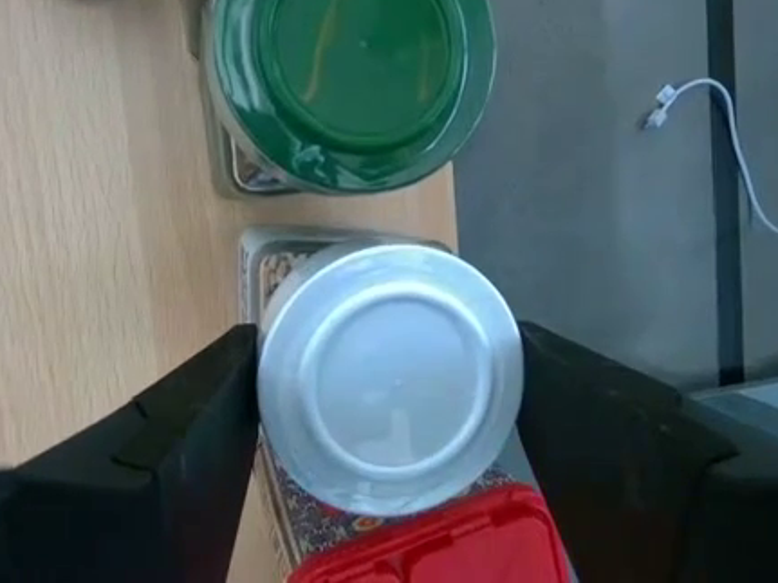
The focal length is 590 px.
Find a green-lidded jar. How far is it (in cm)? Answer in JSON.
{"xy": [349, 51], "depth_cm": 8.6}
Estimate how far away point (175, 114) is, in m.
0.184
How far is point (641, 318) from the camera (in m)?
1.327
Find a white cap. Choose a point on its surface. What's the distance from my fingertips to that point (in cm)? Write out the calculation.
Where the fingertips would meet: pixel (385, 352), depth ≈ 10.9 cm
White cap: pixel (392, 347), depth ≈ 9.2 cm
Ahead = object depth - fingertip depth = 9.2 - 10.9 = -1.7 cm
Right of the fingertips ≈ -0.1 cm
Down from the fingertips ≈ -0.4 cm
Straight-line distance = √(ahead² + right² + down²) = √((-1.7)² + (-0.1)² + (-0.4)²) = 1.7 cm
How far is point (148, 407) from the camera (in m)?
0.072
